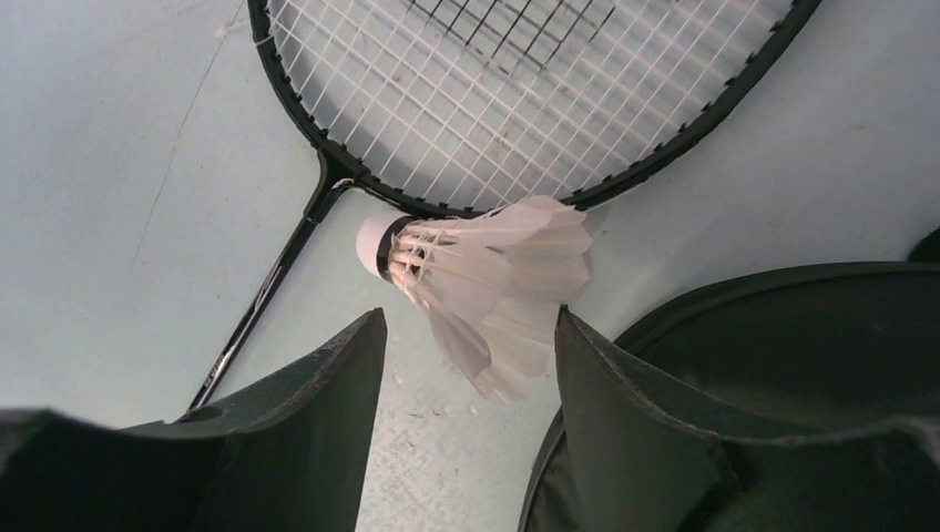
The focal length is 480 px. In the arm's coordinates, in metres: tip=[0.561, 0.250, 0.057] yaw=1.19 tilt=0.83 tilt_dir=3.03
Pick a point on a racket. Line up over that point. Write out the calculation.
Racket: pixel (471, 104)
Spot straight below the gripper: (468, 320)
Error right in the picture: about -0.008 m
Error up in the picture: about 0.073 m
Picture right, in the arm's axes = (cos(yaw), sin(yaw)) = (cos(1.19), sin(1.19)) = (0.372, 0.928)
Picture up, in the arm's axes = (-sin(yaw), cos(yaw)) = (-0.928, 0.372)
Move = error right * picture right + error up * picture up = -0.008 * (0.372, 0.928) + 0.073 * (-0.928, 0.372) = (-0.071, 0.020) m
Target = tip + move = (0.561, 0.250) + (-0.071, 0.020) = (0.490, 0.270) m
Distance to move = sqrt((-0.071)^2 + 0.020^2) = 0.074 m
Already lined up (within 0.02 m)? 0.074 >= 0.02, so no
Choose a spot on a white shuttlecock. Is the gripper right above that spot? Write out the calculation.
White shuttlecock: pixel (488, 270)
Spot straight below the gripper: (468, 320)
Error right in the picture: about 0.009 m
Error up in the picture: about 0.018 m
Picture right, in the arm's axes = (cos(yaw), sin(yaw)) = (cos(1.19), sin(1.19)) = (0.372, 0.928)
Picture up, in the arm's axes = (-sin(yaw), cos(yaw)) = (-0.928, 0.372)
Move = error right * picture right + error up * picture up = 0.009 * (0.372, 0.928) + 0.018 * (-0.928, 0.372) = (-0.013, 0.015) m
Target = tip + move = (0.561, 0.250) + (-0.013, 0.015) = (0.548, 0.265) m
Distance to move = sqrt((-0.013)^2 + 0.015^2) = 0.01985 m
Lined up (within 0.02 m)? 0.01985 < 0.02, so yes
